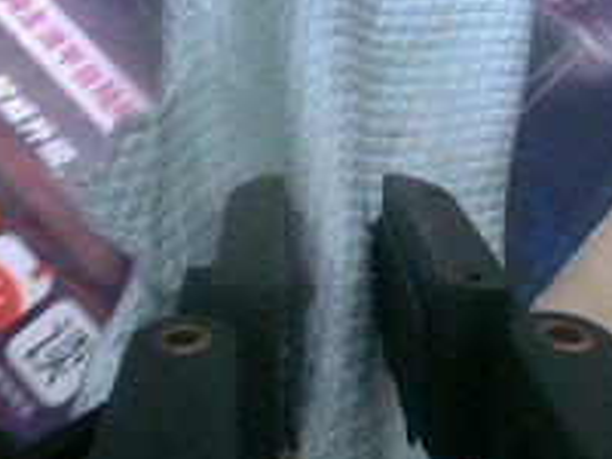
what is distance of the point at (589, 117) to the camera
13.9 centimeters
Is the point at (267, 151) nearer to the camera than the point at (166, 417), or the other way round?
the point at (166, 417)
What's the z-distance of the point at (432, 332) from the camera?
7.0 centimeters
